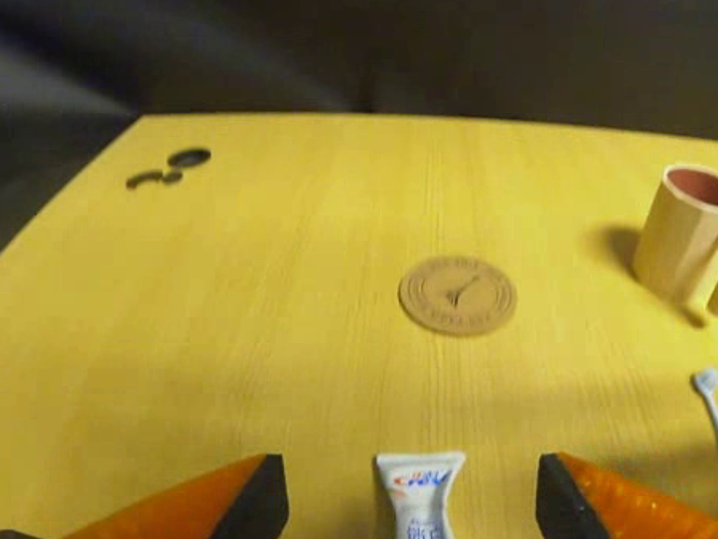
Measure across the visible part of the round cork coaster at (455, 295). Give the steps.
Physical size ≈ 9.3 cm
Opposite edges: (399, 296), (516, 296)
Apparent size = 516 - 399 = 117 px
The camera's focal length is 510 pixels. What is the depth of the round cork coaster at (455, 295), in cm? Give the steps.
Distance = focal length * physical size / apparent size = 510 * 9.3 / 117 = 40.5 cm
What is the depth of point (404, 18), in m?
0.563
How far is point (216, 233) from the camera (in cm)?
45.3
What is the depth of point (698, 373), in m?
0.318
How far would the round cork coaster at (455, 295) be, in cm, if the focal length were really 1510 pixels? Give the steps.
Distance = focal length * physical size / apparent size = 1510 * 9.3 / 117 = 120.0 cm
